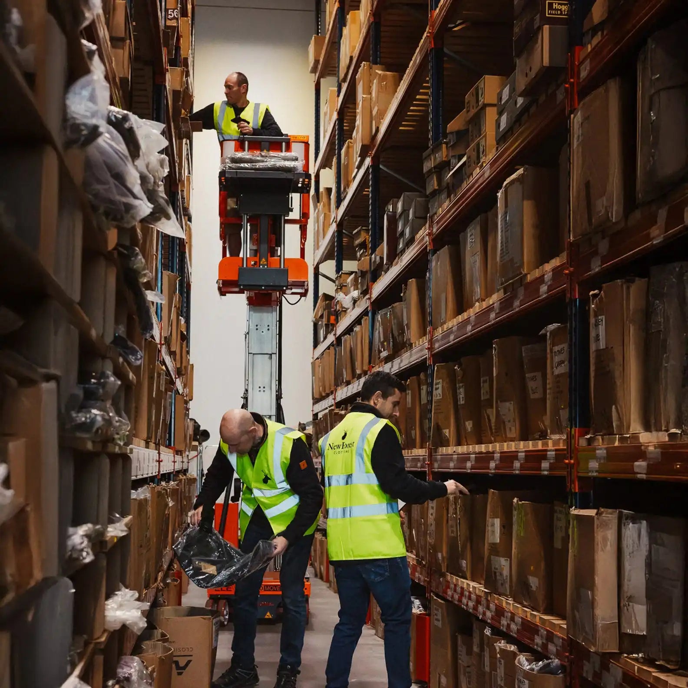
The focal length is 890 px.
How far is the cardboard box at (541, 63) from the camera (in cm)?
364.5
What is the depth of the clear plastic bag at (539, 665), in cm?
376.2
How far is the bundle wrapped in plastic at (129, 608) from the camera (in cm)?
292.6
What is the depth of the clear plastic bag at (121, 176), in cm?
229.5
